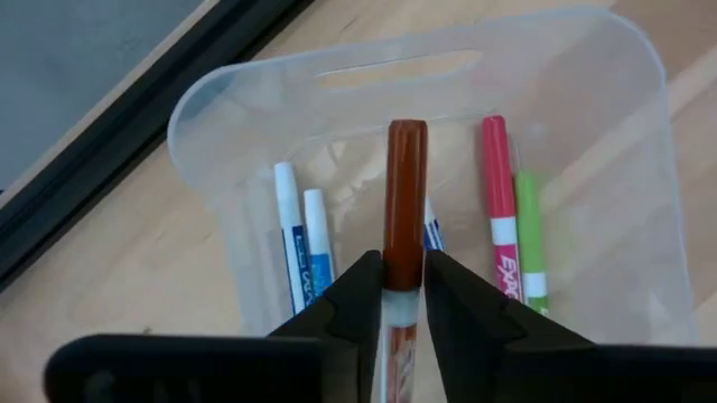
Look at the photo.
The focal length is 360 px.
Operator: Quick one: fingertip distance to the brown cap near [403, 263]?
Robot: 0.5 in
Operator: From the end effector's own viewpoint, up or down to point at the brown-capped marker near [406, 180]?
Robot: up
